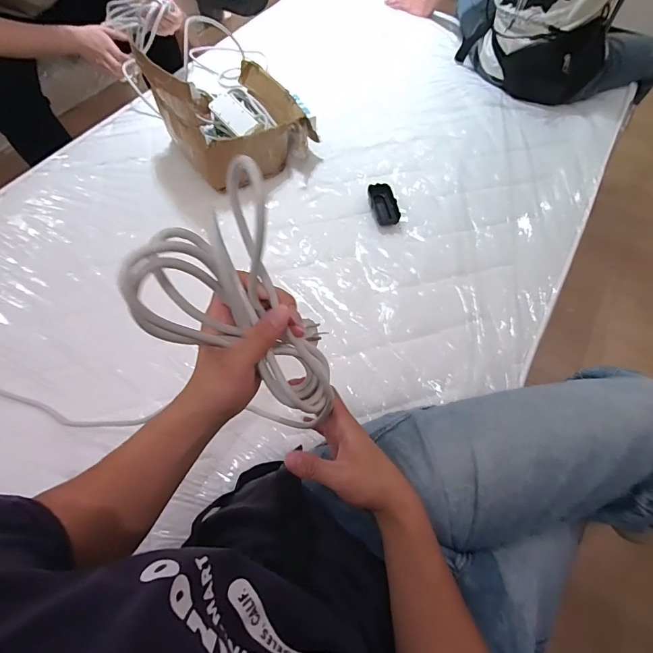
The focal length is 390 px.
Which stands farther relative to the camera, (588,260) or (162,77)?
(588,260)

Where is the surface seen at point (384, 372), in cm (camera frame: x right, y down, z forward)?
(9.9, 7.8, 67.3)

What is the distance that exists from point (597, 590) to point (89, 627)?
1230mm

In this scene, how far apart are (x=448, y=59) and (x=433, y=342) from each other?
1.011 metres

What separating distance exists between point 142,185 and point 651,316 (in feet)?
5.867

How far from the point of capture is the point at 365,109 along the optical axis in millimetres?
1047

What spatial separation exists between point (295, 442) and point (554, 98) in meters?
1.111

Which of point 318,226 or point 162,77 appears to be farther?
point 318,226

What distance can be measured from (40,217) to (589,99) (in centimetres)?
147.1

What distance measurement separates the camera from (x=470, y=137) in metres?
0.993

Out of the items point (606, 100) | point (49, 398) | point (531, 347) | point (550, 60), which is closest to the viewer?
point (49, 398)

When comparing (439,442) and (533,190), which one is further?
(533,190)

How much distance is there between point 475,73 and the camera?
1178 mm

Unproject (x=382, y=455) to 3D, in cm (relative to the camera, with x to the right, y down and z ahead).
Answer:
(5.5, 12.9, 39.0)

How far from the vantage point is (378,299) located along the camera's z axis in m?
0.737

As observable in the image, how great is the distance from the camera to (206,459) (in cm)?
59.6

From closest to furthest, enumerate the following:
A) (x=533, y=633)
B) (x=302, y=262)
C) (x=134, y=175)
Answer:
(x=533, y=633) → (x=302, y=262) → (x=134, y=175)

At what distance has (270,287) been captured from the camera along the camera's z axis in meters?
0.343

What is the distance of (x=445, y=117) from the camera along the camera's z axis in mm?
1050

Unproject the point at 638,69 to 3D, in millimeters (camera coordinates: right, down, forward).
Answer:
(928, -766, 1165)

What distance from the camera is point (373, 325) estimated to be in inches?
27.95

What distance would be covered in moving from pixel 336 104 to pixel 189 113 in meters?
0.466

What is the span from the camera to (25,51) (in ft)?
3.479
